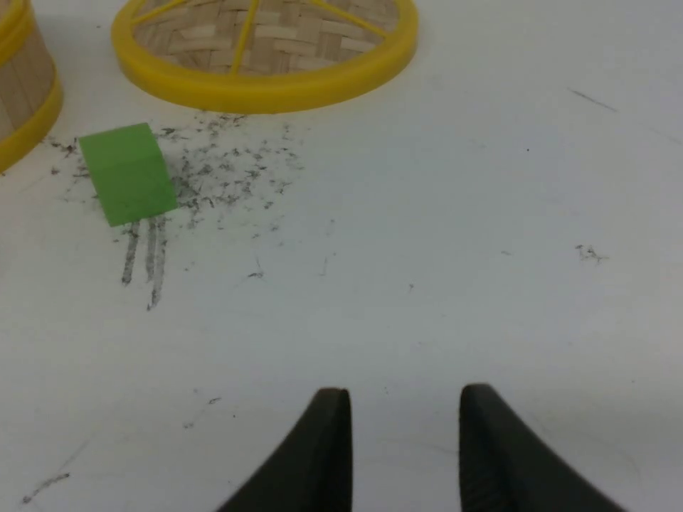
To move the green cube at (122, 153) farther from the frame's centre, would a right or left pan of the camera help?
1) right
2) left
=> 1
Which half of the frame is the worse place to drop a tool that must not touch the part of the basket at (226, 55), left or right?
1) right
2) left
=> 2
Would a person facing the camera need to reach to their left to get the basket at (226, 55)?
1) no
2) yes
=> 1
